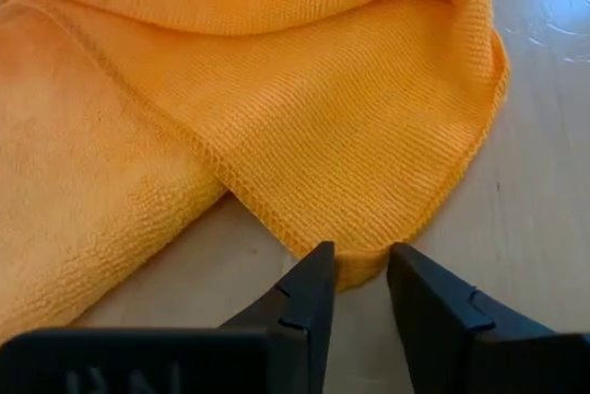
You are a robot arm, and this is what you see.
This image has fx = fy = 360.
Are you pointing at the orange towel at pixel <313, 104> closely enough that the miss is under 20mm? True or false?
False

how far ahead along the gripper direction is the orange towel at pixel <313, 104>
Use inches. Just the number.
1.6

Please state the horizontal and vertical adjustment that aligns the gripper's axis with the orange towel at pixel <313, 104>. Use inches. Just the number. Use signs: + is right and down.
[-0.7, -1.7]

